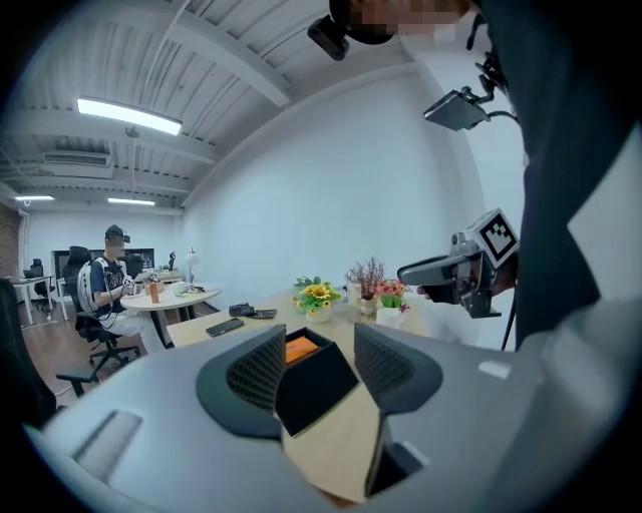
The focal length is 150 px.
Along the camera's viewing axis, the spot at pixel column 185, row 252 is 3441 mm out.
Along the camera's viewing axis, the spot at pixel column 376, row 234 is 1042 mm out.
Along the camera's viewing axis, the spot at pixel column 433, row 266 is 187 mm out.
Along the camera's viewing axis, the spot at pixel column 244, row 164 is 1835 mm out.
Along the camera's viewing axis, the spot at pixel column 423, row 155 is 826 mm out.
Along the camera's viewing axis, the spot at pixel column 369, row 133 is 1000 mm out.
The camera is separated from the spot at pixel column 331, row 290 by 705 mm.
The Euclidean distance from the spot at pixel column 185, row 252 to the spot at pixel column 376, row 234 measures 4867 mm.
